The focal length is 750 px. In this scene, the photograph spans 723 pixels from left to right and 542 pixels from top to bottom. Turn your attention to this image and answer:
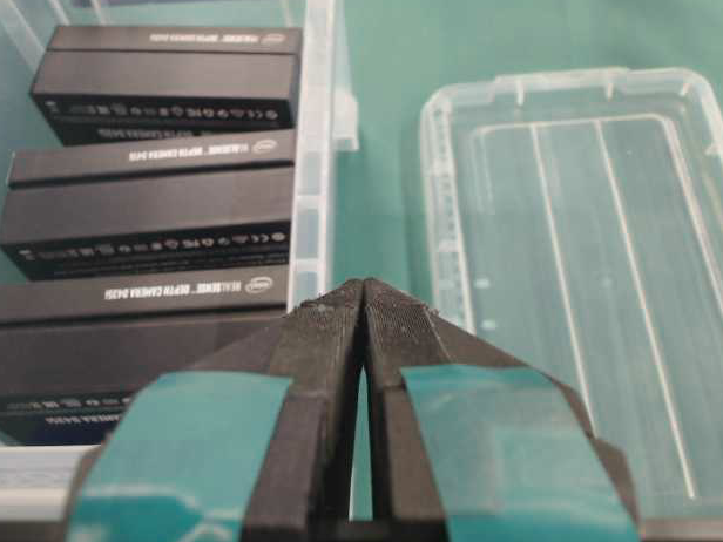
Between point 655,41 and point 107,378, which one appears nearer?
point 107,378

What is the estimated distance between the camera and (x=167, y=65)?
402mm

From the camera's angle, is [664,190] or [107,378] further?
[664,190]

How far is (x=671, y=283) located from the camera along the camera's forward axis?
444mm

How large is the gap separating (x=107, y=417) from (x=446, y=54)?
0.358m

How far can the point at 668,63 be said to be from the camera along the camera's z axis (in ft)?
1.746

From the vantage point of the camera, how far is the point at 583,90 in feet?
1.706

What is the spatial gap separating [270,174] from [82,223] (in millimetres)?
91

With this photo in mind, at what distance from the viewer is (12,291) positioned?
336 mm

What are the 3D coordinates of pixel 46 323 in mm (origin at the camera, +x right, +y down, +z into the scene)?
(-138, 23, 330)

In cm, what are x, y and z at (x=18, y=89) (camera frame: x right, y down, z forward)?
(-18.0, -9.5, 39.1)

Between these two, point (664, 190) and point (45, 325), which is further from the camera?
point (664, 190)

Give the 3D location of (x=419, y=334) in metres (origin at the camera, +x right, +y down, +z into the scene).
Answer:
(0.009, 0.009, 0.111)

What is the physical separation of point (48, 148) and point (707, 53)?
1.453 ft

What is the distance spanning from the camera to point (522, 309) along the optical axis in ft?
1.446

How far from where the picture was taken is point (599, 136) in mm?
503

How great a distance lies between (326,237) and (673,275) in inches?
9.80

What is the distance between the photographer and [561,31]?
1.827 ft

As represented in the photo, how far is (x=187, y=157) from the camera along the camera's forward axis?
1.208 feet

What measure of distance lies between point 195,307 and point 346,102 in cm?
23.2

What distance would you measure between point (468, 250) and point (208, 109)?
6.95 inches
